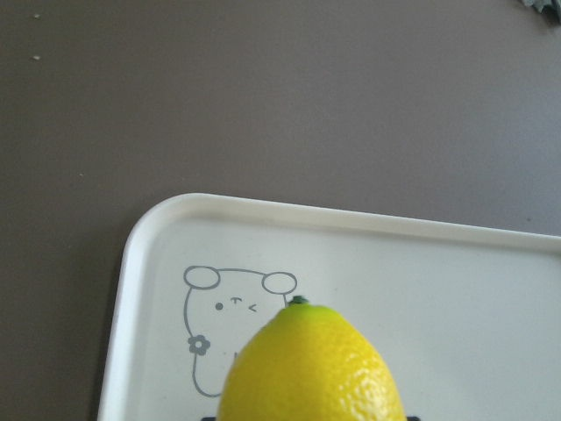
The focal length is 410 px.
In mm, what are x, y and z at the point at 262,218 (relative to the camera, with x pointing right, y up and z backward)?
(-10, -3, -225)

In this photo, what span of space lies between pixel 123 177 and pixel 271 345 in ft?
0.44

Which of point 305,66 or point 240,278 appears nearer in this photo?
point 240,278

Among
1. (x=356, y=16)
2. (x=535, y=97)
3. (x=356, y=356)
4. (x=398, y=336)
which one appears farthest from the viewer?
(x=535, y=97)

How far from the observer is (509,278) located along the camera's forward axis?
259mm

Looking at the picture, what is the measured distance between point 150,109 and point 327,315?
15.8 cm

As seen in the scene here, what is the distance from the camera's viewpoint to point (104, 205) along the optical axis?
0.21m

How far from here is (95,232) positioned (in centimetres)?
20.3

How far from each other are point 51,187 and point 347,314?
168mm

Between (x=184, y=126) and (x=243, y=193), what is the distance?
5.0 cm

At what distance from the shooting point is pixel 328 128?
0.25 meters

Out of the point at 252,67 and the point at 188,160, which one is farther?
the point at 252,67

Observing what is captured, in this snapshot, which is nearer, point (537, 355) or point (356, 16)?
point (537, 355)

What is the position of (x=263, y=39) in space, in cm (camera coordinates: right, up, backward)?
(-1.1, 11.0, -25.7)

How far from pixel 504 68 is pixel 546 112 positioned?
4.6 centimetres

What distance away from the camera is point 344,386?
11.0 centimetres

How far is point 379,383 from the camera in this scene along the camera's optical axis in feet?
0.38

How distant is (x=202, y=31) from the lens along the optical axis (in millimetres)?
247

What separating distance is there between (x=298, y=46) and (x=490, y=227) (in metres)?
0.17

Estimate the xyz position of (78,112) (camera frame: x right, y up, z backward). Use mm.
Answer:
(-107, 53, -216)

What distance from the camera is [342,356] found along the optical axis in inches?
4.57

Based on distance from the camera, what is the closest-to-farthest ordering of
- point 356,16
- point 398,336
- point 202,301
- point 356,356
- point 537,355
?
point 356,356 < point 202,301 < point 398,336 < point 537,355 < point 356,16

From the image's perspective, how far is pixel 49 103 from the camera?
0.21m
